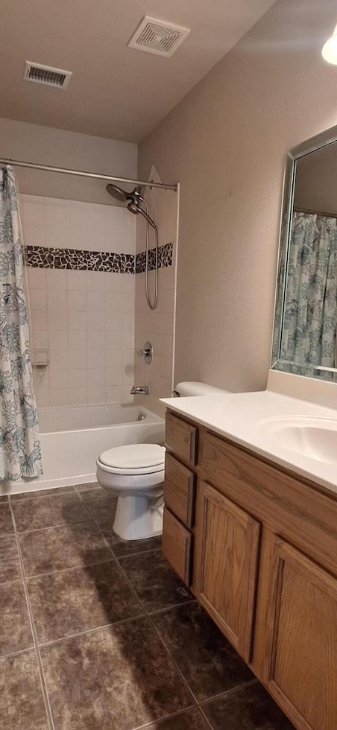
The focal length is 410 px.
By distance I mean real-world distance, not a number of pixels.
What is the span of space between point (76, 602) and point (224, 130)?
2228mm

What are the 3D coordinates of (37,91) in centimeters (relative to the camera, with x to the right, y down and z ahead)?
(-76, -158, 250)

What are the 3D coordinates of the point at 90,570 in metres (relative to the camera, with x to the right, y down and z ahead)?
(-0.34, 0.90, 1.76)

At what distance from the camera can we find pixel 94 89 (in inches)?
96.5

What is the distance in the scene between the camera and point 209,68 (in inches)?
86.7

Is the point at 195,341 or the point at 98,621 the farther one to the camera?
the point at 195,341

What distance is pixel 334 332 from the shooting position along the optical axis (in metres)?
1.45

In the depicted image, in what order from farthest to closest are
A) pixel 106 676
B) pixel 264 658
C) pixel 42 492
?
1. pixel 42 492
2. pixel 106 676
3. pixel 264 658

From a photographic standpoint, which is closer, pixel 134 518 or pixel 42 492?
pixel 134 518

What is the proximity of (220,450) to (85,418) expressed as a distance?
2.17 meters

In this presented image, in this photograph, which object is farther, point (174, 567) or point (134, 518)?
point (134, 518)

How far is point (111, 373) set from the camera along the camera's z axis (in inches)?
133

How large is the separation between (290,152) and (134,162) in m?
1.99

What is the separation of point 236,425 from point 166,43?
1.89 m

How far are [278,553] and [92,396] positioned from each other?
99.0 inches

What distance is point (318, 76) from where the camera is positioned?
150 centimetres

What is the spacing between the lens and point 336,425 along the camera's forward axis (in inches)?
48.4

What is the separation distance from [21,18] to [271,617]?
2501mm

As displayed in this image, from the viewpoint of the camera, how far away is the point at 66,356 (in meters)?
3.19

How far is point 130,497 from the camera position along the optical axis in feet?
6.58

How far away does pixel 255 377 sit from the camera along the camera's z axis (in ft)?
6.12

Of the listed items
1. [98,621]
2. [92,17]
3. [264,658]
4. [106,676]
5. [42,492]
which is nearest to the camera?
[264,658]

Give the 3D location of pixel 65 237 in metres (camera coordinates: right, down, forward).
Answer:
(-0.76, -0.93, 3.12)
